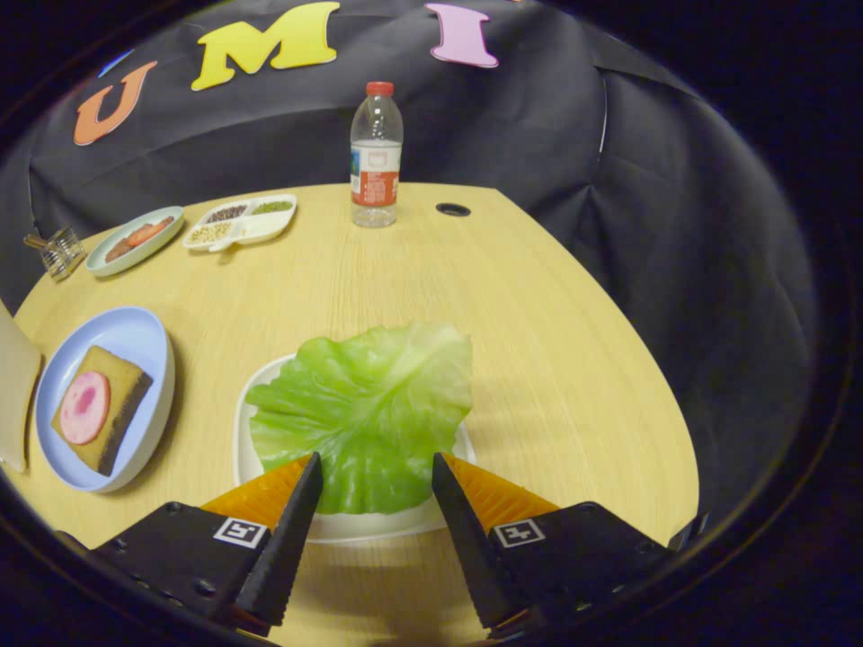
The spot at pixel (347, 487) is 0.019 metres above the tabletop.
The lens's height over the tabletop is 0.178 metres.
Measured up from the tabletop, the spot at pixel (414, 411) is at 0.025 metres.
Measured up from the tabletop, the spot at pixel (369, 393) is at 0.026 metres.
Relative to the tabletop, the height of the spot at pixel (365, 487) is 0.018 metres.
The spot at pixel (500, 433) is 0.000 metres above the tabletop.
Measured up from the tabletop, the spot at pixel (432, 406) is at 0.025 metres.
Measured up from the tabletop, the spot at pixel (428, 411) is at 0.025 metres.
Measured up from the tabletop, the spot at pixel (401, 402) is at 0.026 metres.
